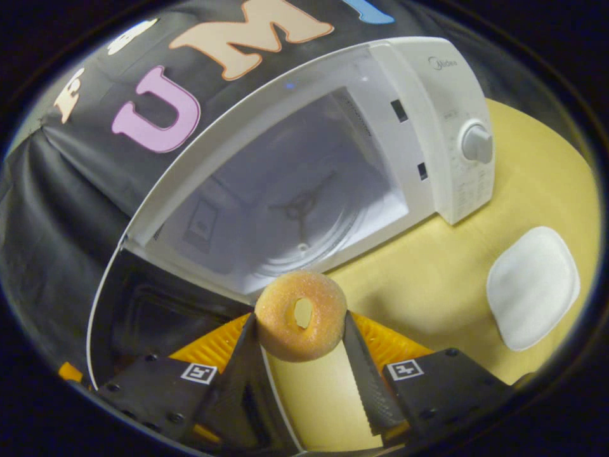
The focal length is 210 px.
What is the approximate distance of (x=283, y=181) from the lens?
0.364 meters

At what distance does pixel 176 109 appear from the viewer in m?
0.386

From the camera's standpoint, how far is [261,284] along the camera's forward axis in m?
0.286

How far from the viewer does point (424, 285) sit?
20.2 cm

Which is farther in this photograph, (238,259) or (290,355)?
(238,259)

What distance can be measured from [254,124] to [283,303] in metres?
0.143

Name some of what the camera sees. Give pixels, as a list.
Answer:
- knob (478, 143)
- donut (301, 315)
- round glass plate (297, 221)

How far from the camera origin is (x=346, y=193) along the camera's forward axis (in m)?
0.304

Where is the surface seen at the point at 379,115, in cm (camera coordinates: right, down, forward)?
(6.3, -10.6, 13.6)

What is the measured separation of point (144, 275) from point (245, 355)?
184mm

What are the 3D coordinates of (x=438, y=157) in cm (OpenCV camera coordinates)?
(12.5, -7.5, 14.8)

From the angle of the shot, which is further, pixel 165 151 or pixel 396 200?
pixel 165 151

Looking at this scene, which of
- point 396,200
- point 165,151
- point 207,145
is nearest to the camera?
point 207,145

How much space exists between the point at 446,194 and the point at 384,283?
0.143m

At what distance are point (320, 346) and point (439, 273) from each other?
0.176 meters

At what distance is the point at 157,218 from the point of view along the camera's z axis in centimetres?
16.5

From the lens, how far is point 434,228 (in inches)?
9.31

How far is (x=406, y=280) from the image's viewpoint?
21.9cm
